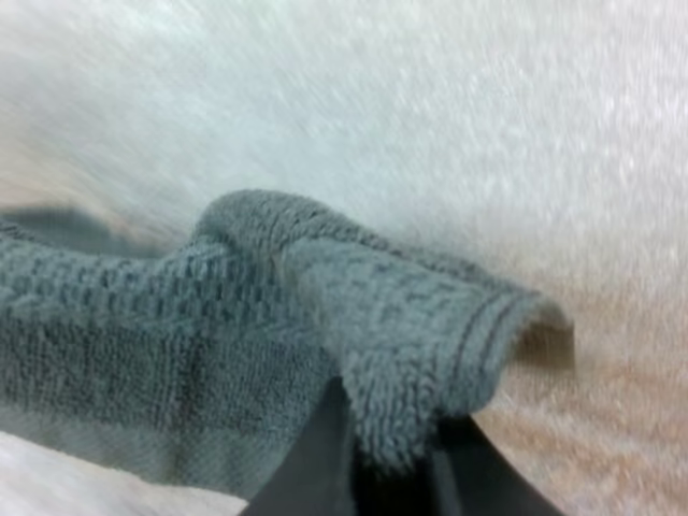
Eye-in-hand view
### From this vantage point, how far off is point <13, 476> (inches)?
16.1 in

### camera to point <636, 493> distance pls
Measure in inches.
12.4 in

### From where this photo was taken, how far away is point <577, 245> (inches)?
13.6 in

